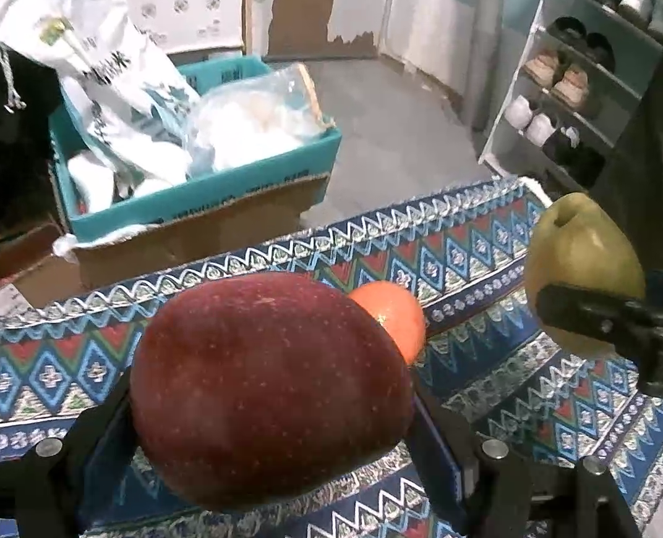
Depth comparison of pixel (x=59, y=394) and the teal crate seen at (x=198, y=199): the farther is the teal crate seen at (x=198, y=199).
The range offset of pixel (x=138, y=201) beyond pixel (x=234, y=376) is 28 cm.
The estimated depth of pixel (x=558, y=108) from the camera is 90 cm.
Looking through the camera, pixel (x=351, y=178) is about 103 cm away.
The depth of pixel (x=249, y=361) is 7 cm.
The Euclidean distance from pixel (x=249, y=361) to the teal crate seen at (x=198, y=199) measures 36 cm.
